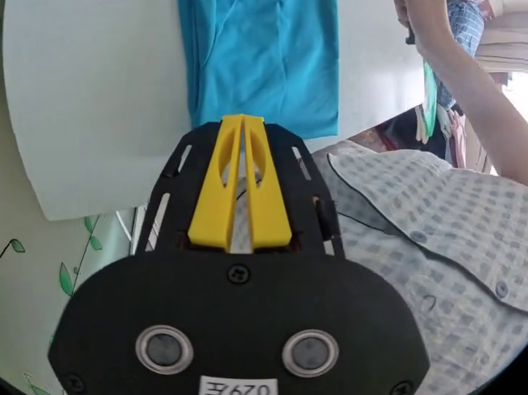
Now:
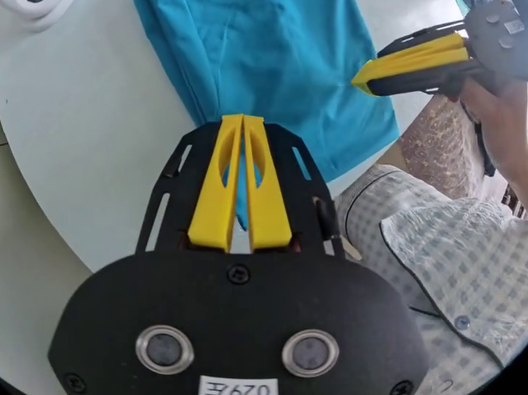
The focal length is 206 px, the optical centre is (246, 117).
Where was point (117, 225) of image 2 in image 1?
[112, 159]
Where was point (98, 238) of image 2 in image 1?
[75, 170]
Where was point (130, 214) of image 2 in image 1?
[139, 147]
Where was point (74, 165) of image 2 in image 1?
[88, 60]
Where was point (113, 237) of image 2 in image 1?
[99, 174]
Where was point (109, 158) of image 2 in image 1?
[144, 68]
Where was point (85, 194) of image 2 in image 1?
[84, 104]
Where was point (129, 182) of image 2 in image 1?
[158, 105]
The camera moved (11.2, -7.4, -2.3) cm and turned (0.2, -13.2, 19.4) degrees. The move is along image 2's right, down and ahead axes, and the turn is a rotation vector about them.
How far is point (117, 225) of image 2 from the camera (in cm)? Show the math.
Same point in image 1: (112, 159)
Lens distortion: too large to triangulate
Estimated depth ≈ 23.7 cm
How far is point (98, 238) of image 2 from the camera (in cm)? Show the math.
Same point in image 1: (75, 170)
Lens distortion: too large to triangulate
Estimated depth ≈ 23.2 cm
